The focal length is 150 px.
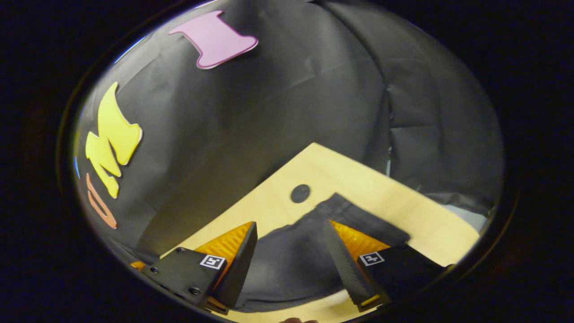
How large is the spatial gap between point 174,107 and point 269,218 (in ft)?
1.170

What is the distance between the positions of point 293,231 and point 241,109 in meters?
0.317

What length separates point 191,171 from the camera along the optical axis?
0.297 m

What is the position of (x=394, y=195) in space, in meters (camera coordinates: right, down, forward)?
(0.182, 0.057, 0.189)

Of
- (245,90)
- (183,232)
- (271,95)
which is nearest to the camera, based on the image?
(245,90)

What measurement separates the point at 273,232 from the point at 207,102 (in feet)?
1.120

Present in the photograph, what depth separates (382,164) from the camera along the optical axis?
2.000 feet

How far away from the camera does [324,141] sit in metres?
0.447

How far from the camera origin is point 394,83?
1.115ft

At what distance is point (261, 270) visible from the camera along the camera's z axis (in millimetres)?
196

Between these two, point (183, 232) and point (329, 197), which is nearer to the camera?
point (329, 197)

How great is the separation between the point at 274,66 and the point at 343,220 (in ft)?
1.341

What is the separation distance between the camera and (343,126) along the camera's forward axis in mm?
424

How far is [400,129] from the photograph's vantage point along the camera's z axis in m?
0.481

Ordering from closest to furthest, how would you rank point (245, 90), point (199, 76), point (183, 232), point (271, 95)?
1. point (199, 76)
2. point (245, 90)
3. point (271, 95)
4. point (183, 232)

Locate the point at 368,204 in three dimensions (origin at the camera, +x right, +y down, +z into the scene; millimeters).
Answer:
(138, 75, 209)

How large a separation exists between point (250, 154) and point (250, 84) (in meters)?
0.203

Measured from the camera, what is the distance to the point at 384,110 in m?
0.428

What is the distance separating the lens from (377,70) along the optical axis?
331 millimetres

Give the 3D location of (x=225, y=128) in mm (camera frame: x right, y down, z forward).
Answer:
(-143, -96, 300)

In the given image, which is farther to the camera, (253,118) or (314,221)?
(253,118)

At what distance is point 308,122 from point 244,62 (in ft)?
0.865

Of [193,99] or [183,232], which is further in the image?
[183,232]
